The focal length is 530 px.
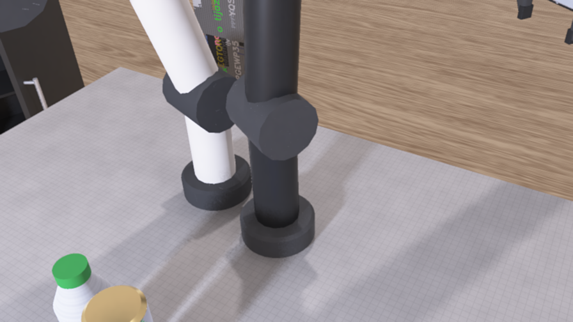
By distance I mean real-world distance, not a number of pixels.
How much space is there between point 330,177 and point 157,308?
306 millimetres

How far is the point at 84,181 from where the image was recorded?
0.782 m

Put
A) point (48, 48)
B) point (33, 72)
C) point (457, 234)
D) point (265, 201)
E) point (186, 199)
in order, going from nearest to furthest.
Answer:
1. point (265, 201)
2. point (457, 234)
3. point (186, 199)
4. point (33, 72)
5. point (48, 48)

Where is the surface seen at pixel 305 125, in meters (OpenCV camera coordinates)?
(0.020, -0.037, 0.554)

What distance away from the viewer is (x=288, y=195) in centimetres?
61.6

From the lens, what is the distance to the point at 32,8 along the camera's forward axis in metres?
0.375

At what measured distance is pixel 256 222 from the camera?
649mm

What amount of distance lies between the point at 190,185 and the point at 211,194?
3.3 centimetres

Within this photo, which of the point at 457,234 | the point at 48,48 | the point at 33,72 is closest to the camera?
the point at 457,234

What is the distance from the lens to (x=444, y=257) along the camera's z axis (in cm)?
64.1

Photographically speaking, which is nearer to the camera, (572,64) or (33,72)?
(33,72)

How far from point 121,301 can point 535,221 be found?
1.709 ft

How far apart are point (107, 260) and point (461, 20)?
2.484 metres

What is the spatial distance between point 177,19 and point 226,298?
312mm

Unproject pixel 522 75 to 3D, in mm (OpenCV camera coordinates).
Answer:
(994, -359, 2228)

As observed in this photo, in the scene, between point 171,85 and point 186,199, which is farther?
point 186,199

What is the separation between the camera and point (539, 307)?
1.898 ft

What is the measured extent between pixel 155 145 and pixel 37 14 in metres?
0.478

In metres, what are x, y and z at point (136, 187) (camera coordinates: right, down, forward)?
(-0.217, 0.038, 0.766)

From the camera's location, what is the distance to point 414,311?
58.0 centimetres

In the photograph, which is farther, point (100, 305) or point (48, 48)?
point (48, 48)

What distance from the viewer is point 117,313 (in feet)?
1.408

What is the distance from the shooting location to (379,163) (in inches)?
31.12
